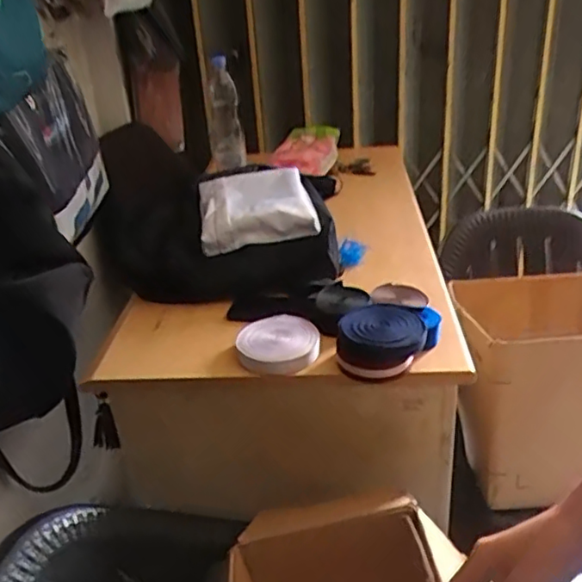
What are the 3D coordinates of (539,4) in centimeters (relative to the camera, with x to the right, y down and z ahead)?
(83.7, -96.5, 207.9)

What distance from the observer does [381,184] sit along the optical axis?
1.769m

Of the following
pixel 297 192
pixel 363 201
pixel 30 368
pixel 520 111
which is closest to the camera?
pixel 30 368

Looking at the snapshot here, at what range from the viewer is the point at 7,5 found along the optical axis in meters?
0.741

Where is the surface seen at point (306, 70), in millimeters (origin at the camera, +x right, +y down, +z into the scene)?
(51, -701, 1957)

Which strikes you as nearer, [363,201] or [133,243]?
[133,243]

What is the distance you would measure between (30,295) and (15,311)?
0.082 ft

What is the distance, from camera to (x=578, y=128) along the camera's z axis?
210.8 cm

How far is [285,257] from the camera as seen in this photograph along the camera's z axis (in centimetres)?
113.2

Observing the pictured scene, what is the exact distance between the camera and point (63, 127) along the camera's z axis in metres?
1.231

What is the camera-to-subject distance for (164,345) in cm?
103.1

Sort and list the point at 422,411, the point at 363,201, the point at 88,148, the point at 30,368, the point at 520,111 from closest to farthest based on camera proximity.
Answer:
1. the point at 30,368
2. the point at 422,411
3. the point at 88,148
4. the point at 363,201
5. the point at 520,111

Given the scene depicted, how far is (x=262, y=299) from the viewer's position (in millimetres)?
1093

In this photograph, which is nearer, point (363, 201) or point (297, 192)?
point (297, 192)

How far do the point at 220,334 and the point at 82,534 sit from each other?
0.370 meters

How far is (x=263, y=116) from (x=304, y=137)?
0.239 meters

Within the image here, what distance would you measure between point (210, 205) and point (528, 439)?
0.748 m

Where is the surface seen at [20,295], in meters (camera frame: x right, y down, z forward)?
(-0.318, 0.006, 0.723)

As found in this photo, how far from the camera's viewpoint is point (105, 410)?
3.316 ft

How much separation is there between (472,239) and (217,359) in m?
0.868

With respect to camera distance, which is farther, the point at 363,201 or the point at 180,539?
the point at 363,201

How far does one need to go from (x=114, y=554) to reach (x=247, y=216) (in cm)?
60.7

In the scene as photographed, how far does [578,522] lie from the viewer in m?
0.446
